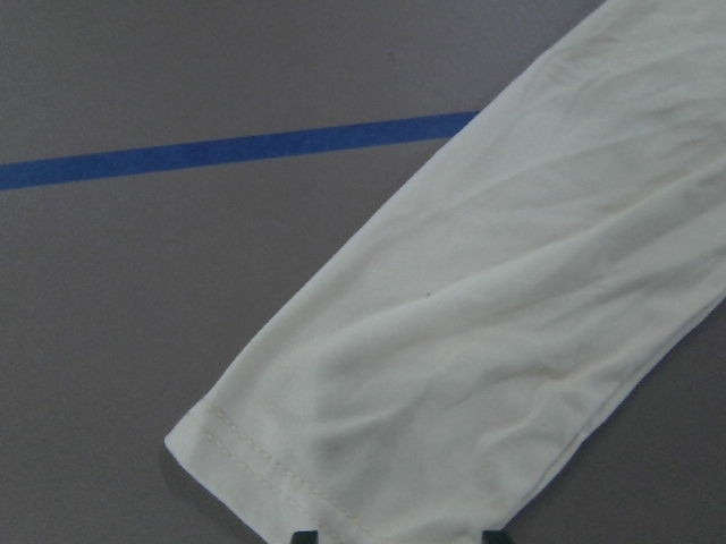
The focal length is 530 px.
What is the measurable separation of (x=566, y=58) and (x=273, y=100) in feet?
0.390

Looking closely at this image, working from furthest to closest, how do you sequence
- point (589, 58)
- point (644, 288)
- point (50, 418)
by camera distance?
point (589, 58) → point (644, 288) → point (50, 418)

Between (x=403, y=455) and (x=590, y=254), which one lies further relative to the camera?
(x=590, y=254)

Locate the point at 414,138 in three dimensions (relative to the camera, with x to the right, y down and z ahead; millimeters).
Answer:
(20, -52, 203)

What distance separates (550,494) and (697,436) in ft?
0.188

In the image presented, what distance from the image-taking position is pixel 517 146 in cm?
20.2

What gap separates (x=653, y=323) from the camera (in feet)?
0.624

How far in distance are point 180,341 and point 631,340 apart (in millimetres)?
158

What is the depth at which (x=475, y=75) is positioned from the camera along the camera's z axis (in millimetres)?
211

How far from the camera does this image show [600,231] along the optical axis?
0.197 m

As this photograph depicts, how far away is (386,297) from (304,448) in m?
0.057

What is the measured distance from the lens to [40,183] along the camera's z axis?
0.615ft

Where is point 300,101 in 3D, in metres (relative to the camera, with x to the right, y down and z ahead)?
(-0.024, -0.067, 0.203)

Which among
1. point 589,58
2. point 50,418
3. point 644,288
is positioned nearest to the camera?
point 50,418

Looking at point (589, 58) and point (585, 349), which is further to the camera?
point (589, 58)

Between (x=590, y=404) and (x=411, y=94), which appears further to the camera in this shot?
(x=411, y=94)

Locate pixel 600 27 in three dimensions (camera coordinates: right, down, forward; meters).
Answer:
(0.098, -0.103, 0.218)

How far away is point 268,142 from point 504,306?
0.106m

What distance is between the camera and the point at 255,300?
184 mm

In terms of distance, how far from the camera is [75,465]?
0.167 metres

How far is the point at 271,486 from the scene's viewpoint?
0.169m

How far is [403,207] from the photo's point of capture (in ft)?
0.633

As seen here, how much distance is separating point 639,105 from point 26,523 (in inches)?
10.38
